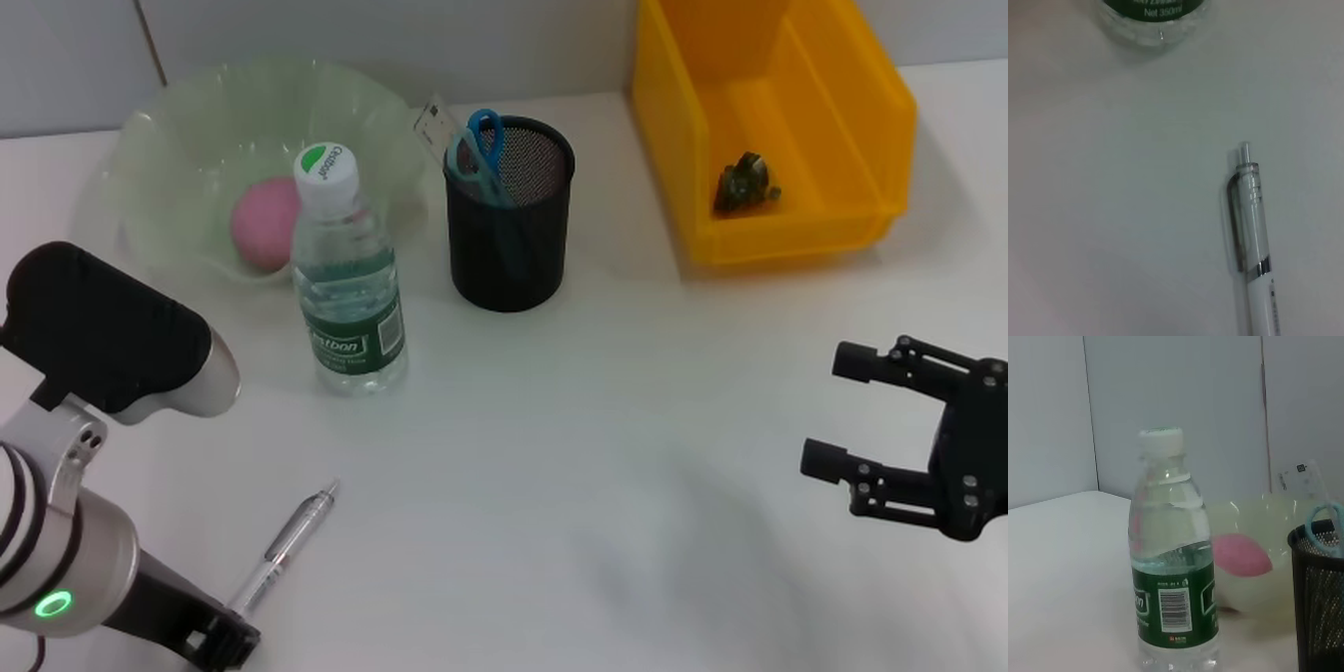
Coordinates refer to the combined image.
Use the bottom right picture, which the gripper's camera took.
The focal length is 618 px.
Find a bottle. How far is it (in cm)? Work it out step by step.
Position in the image: (1172, 559)
Endpoints: (1130, 555), (1211, 548)
Size in pixels = sqrt((1211 - 1130)**2 + (555 - 548)**2) = 81 px
True size ~ 5.7 cm
Distance from the camera = focal length * true size / size in pixels = 618 * 5.7 / 81 = 43.5 cm
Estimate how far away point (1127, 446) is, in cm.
93.7
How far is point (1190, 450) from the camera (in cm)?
80.8
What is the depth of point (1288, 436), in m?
0.67
